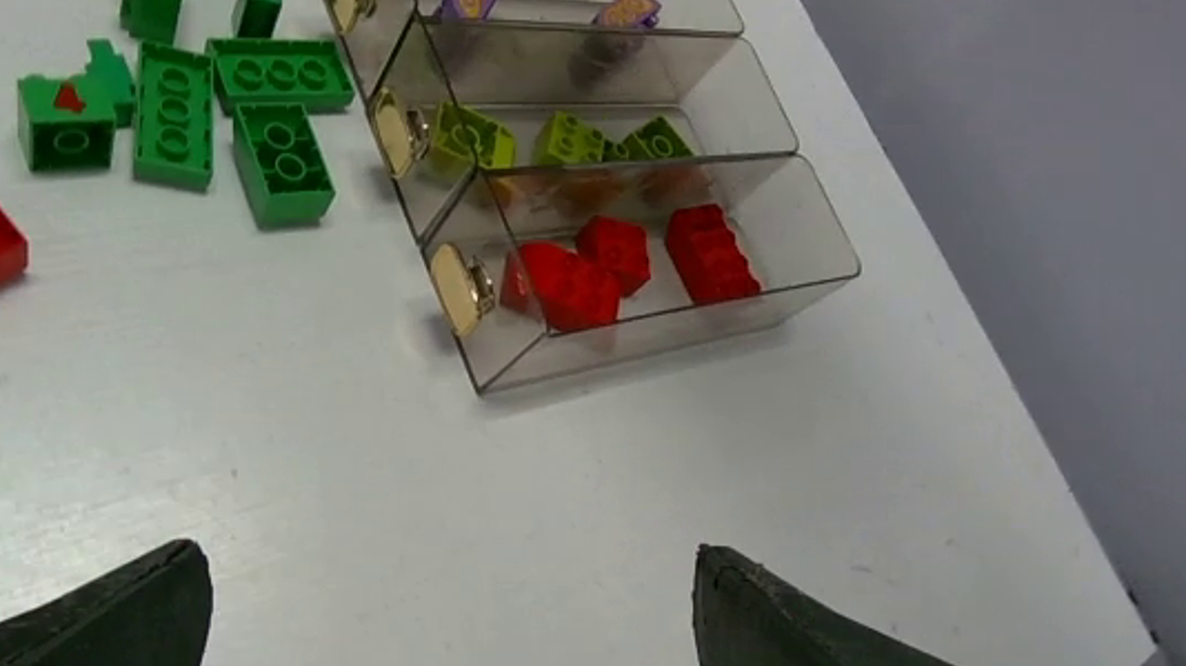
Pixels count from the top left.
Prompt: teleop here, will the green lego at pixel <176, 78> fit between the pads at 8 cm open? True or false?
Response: True.

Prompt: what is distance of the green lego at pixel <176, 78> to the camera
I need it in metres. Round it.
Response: From where the picture was taken, the green lego at pixel <176, 78> is about 0.38 m away.

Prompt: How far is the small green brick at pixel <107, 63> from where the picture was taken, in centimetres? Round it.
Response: Looking through the camera, the small green brick at pixel <107, 63> is about 36 cm away.

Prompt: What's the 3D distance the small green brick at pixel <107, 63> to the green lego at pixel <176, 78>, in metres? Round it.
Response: Taking depth into account, the small green brick at pixel <107, 63> and the green lego at pixel <176, 78> are 0.03 m apart.

